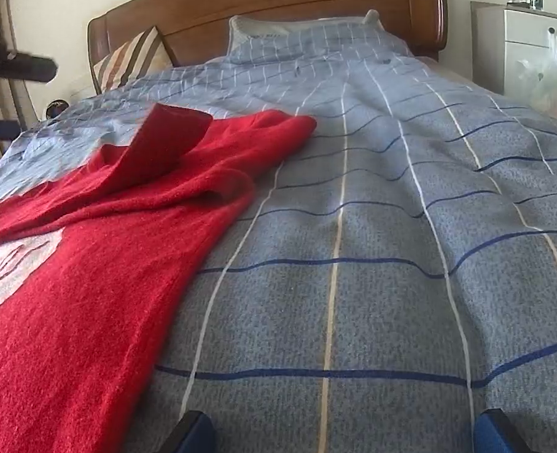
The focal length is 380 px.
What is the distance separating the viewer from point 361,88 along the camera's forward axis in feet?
1.573

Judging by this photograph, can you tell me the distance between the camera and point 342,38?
1296mm

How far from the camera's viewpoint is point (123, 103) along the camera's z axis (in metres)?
1.213

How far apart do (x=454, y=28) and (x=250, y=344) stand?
1.966 metres

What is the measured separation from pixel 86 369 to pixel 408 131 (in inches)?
10.08

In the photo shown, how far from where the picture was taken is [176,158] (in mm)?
282

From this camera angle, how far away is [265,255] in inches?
6.34

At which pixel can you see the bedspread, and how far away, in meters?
(460,291), 0.124 meters

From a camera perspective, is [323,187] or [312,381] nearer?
[312,381]

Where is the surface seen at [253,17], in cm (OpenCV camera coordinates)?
(-15.1, -98.5, 157.6)

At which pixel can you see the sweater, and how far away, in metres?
[48,291], 0.169 metres

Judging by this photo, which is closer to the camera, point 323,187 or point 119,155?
point 323,187

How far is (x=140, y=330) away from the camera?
0.129 meters

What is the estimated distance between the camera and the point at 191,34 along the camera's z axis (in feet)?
5.462

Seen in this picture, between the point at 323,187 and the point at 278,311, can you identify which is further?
the point at 323,187

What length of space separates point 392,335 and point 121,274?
12.4 centimetres

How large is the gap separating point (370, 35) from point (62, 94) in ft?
6.086

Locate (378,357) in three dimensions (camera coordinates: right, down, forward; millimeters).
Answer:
(29, 38, 103)

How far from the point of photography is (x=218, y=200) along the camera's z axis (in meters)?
0.220
